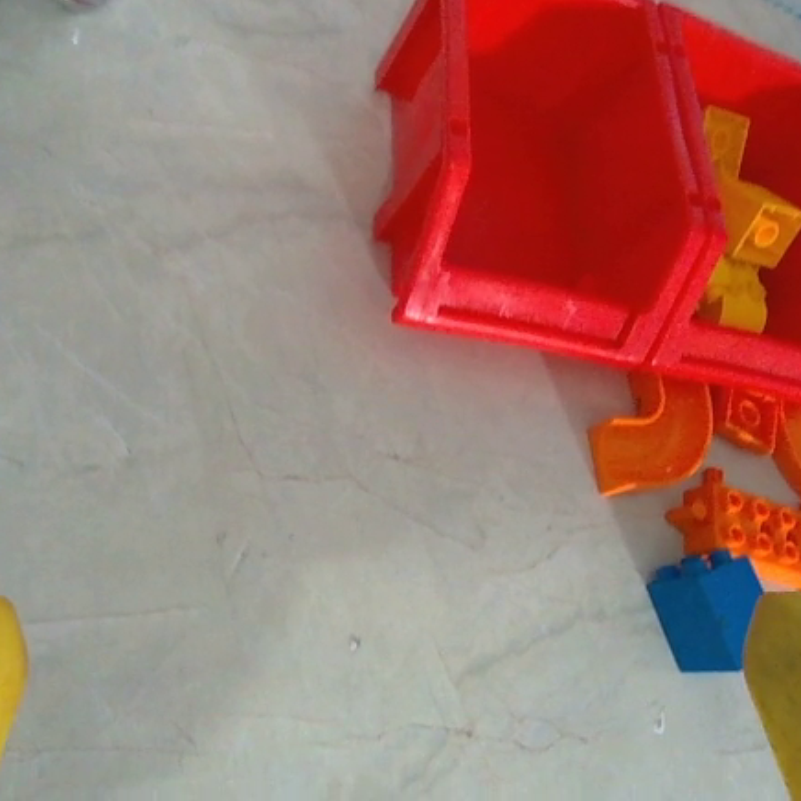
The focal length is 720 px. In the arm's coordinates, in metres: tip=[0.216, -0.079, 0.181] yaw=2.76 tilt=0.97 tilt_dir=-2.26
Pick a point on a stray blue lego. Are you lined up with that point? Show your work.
Stray blue lego: at (704, 597)
Where the gripper would land if lowered straight down: (169, 680)
Offset right in the image: about 0.200 m
Offset up in the image: about 0.030 m
Image right, in the arm's axes = (cos(yaw), sin(yaw)) = (cos(2.76), sin(2.76)) = (-0.928, 0.372)
Image up, in the arm's axes = (-sin(yaw), cos(yaw)) = (-0.372, -0.928)
Move = offset right * image right + offset up * image up = 0.200 * (-0.928, 0.372) + 0.030 * (-0.372, -0.928) = (-0.197, 0.047) m
Target = tip + move = (0.216, -0.079) + (-0.197, 0.047) = (0.019, -0.032) m
Distance to move = sqrt((-0.197)^2 + 0.047^2) = 0.203 m
Lined up (within 0.02 m)? 0.203 >= 0.02, so no
